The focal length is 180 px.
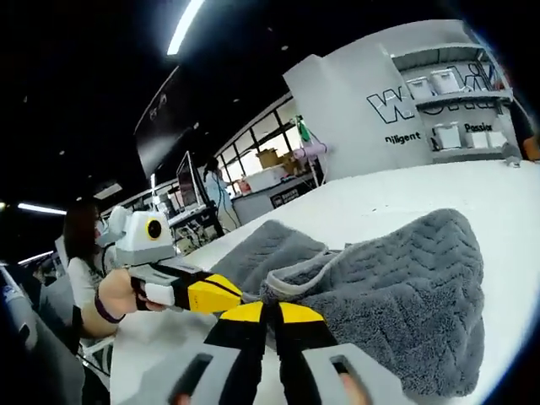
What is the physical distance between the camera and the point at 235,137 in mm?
4988

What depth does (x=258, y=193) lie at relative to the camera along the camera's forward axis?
2310 mm

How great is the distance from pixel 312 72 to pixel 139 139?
103.37 inches

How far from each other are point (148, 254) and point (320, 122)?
112.18 inches

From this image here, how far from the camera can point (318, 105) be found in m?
2.291

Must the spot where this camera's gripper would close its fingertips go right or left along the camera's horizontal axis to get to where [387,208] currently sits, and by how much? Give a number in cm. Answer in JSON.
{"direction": "right", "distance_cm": 26.3}

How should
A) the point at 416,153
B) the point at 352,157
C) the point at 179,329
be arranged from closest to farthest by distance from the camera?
the point at 179,329 → the point at 416,153 → the point at 352,157

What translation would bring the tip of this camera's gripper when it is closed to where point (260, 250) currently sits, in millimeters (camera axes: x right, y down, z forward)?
(-29, -3, 154)

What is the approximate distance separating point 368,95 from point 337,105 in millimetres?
514

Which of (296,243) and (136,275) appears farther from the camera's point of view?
(296,243)

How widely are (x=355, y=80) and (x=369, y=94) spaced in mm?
300

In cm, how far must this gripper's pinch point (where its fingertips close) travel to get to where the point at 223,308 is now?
6.8

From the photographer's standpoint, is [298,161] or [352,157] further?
[298,161]

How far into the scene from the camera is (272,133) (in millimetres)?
4032

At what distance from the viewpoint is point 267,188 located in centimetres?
231.0

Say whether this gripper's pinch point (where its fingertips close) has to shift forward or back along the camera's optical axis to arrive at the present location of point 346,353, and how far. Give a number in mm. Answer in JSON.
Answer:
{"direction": "back", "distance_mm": 72}

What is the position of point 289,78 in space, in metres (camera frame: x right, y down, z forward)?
(0.311, -2.329, 2.291)

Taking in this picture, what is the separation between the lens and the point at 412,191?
0.390 meters

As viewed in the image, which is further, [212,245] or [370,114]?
[370,114]

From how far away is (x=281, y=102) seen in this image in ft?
11.063

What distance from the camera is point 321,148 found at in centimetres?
225.0

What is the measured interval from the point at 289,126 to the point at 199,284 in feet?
13.299

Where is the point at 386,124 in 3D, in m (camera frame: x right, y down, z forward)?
(1.578, -1.273, 1.810)

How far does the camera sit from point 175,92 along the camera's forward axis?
525 mm

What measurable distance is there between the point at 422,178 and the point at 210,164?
2.808 m

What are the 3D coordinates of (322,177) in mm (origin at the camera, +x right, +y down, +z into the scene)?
(856, -664, 2827)

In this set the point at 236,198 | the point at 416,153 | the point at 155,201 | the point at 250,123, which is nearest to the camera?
the point at 416,153
